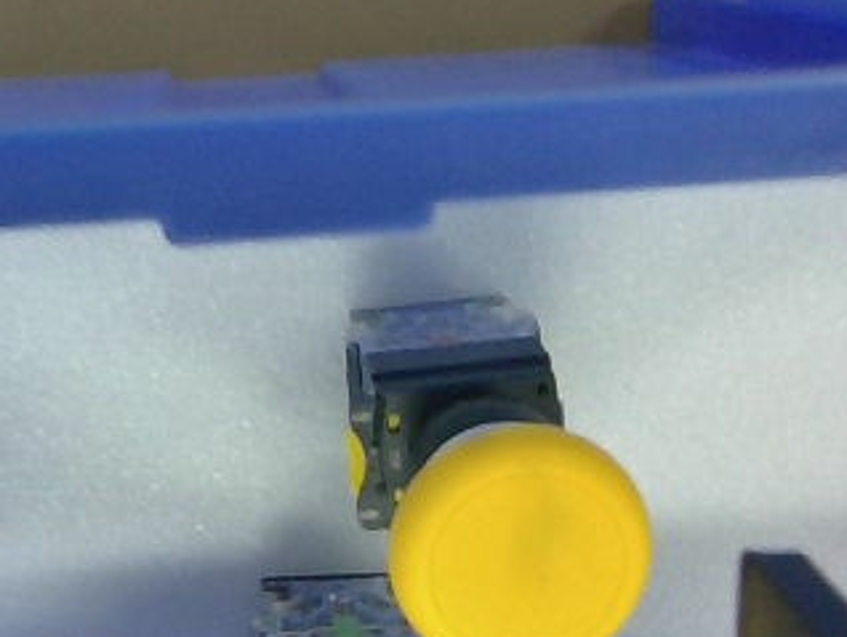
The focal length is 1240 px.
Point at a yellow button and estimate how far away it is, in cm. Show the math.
Pixel: (518, 526)
Edge pixels: (392, 549), (651, 549)
Size in the image = 651 - 392 = 259 px
Physical size ~ 3.9 cm
Distance = focal length * physical size / size in the image = 1240 * 3.9 / 259 = 18.7 cm
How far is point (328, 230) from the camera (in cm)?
13.7
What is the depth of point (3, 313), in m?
0.25
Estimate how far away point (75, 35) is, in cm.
26.8
